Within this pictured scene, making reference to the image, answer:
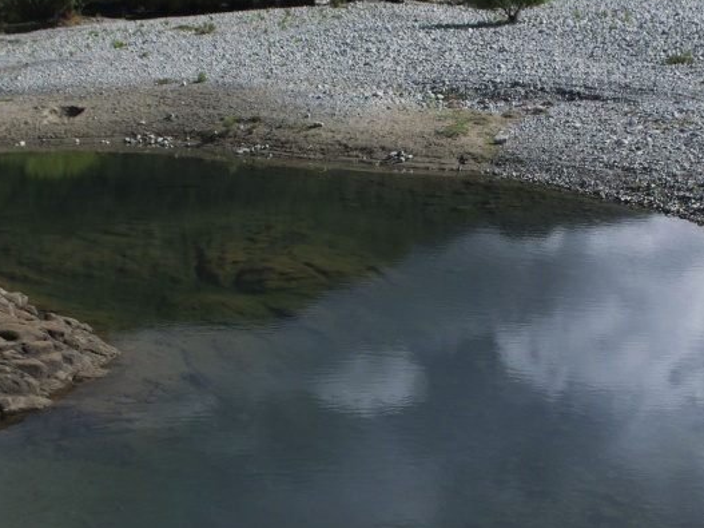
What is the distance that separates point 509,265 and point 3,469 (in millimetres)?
9391

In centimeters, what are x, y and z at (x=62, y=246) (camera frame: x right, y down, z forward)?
(-526, -32, 2000)

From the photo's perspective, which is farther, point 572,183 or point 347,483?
point 572,183

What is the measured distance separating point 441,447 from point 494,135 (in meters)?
14.8

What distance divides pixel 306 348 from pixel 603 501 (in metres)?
5.15

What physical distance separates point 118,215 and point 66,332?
25.2 ft

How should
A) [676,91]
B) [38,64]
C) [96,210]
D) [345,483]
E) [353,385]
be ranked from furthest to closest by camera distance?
[38,64] → [676,91] → [96,210] → [353,385] → [345,483]

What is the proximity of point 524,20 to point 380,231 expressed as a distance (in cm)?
2062

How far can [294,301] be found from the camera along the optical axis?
16.8 metres

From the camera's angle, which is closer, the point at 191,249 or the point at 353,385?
the point at 353,385

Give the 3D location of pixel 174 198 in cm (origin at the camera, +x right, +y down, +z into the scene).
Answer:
(-376, -139, 2329)

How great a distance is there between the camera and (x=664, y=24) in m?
36.6

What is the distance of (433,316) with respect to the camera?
16112 mm

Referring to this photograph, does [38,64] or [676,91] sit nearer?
[676,91]

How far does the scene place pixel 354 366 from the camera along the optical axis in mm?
14308

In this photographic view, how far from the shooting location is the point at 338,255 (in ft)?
62.3

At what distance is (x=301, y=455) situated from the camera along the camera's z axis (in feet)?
39.6

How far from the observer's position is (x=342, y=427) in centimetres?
1272

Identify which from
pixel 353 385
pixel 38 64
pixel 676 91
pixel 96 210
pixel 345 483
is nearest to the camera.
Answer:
pixel 345 483

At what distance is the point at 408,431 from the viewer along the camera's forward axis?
1259 centimetres

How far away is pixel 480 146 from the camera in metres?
25.5

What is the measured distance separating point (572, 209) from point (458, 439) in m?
10.1

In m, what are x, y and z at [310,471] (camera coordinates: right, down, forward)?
(-0.44, 2.18, 11.73)
